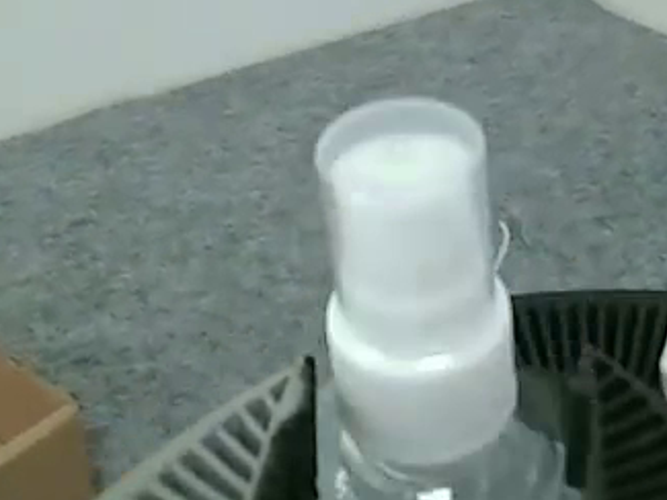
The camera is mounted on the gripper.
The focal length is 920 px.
Between the surface at (218, 115) and the surface at (423, 394), the one that lies farther from the camera is the surface at (218, 115).
The surface at (452, 46) is at a depth of 69.4 cm.
The camera is separated from the surface at (115, 318) by 42.4 cm.
